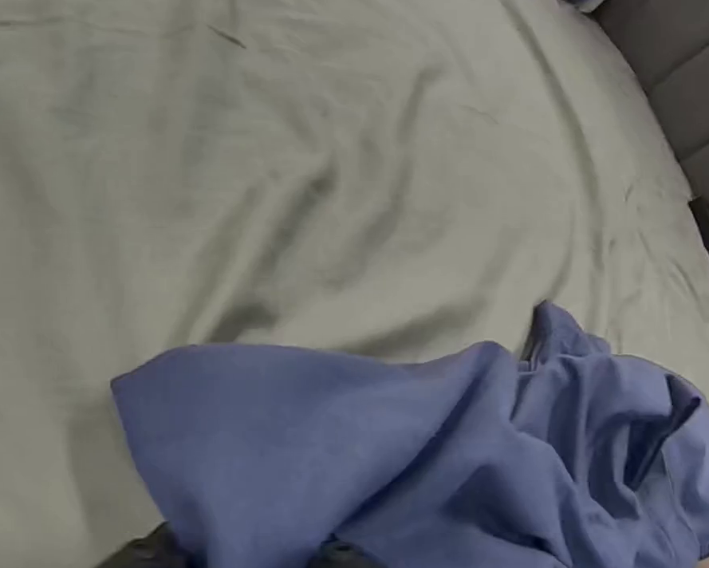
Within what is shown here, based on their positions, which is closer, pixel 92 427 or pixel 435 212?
pixel 92 427

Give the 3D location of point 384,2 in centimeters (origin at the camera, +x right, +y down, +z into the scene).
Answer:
(3.3, -21.3, 30.8)

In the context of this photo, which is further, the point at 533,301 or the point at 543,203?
the point at 543,203

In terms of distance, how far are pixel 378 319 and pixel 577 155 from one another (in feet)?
1.04

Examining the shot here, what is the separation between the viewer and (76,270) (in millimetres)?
125

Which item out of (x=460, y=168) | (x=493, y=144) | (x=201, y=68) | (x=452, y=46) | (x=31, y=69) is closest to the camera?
(x=31, y=69)

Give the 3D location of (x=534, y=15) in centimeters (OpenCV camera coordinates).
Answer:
(26.8, -37.0, 54.5)

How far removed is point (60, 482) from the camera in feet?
0.33

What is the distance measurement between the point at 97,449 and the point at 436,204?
19.1cm

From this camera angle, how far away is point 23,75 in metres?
0.14

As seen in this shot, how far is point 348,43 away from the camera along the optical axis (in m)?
0.25

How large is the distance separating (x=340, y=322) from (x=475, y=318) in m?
0.08

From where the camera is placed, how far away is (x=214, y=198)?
6.40 inches

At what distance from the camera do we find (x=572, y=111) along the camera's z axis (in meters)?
0.43

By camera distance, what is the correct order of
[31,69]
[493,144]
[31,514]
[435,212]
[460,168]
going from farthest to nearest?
[493,144] → [460,168] → [435,212] → [31,69] → [31,514]

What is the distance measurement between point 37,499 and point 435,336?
0.539 ft

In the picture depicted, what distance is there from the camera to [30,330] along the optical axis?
111mm

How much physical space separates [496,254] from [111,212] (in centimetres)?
19.5

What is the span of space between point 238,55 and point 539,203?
215mm

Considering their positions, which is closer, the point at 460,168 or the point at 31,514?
the point at 31,514

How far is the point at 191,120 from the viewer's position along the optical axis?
17.1cm

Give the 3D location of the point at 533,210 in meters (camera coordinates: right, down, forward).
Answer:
(0.121, -0.050, 0.293)

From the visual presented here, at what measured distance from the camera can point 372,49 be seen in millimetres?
265
